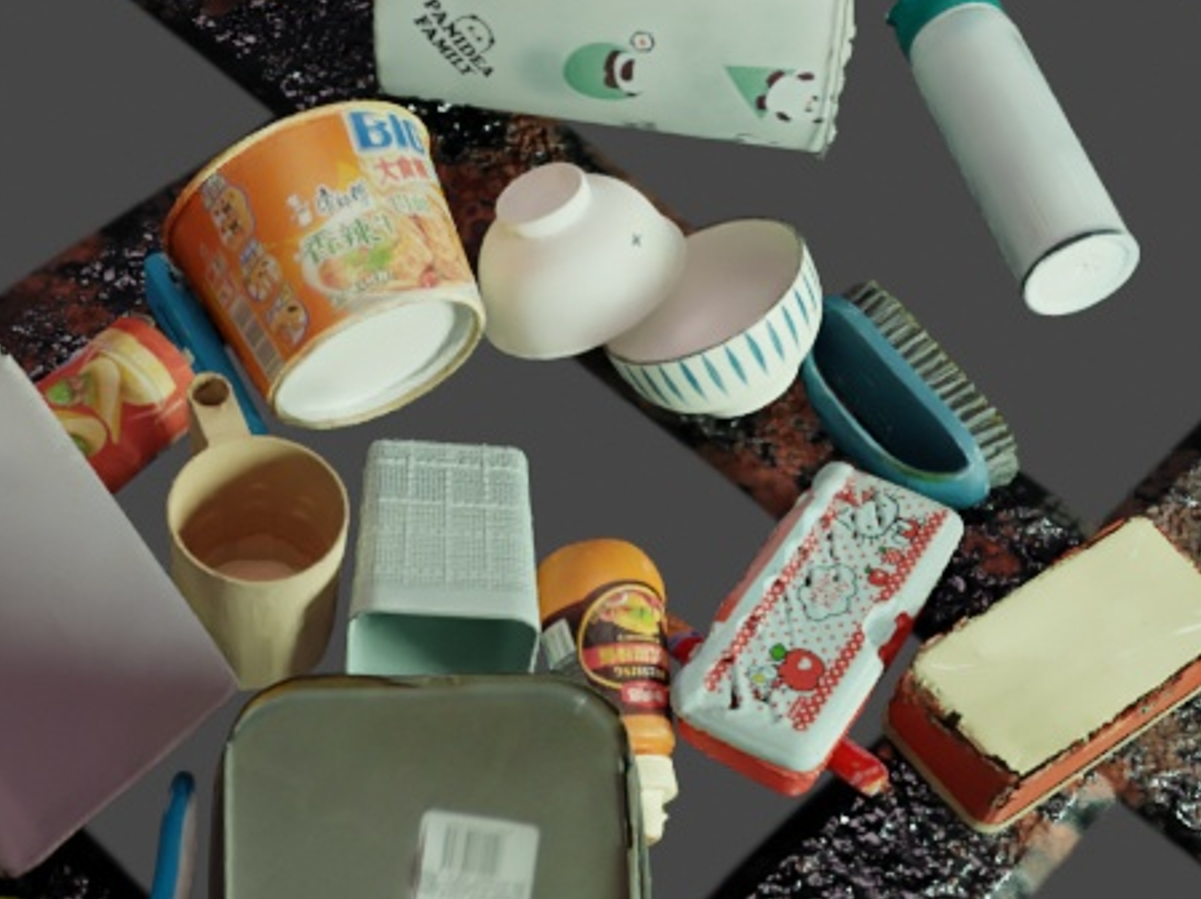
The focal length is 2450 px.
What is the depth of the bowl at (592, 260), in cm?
129.2
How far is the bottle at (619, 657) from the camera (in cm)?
117.8
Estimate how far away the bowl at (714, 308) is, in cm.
128.5
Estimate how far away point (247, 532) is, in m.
1.141
